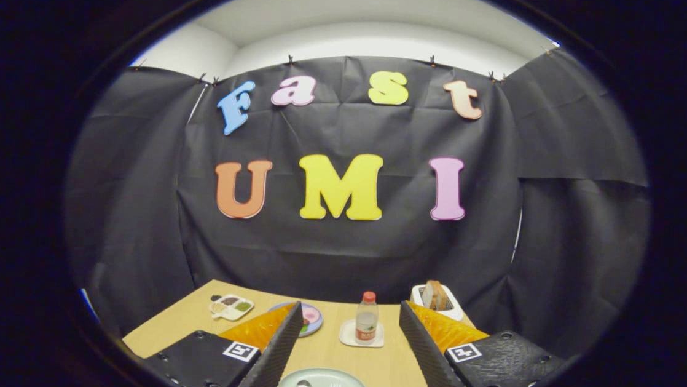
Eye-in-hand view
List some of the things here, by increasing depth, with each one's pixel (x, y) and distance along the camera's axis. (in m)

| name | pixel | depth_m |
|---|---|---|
| white divided tray | [456, 312] | 0.397 |
| bottle with red cap | [367, 317] | 0.445 |
| brown bread slice | [434, 296] | 0.468 |
| white divided tray | [225, 307] | 0.547 |
| yellow letter M | [359, 182] | 0.806 |
| orange letter U | [226, 173] | 0.807 |

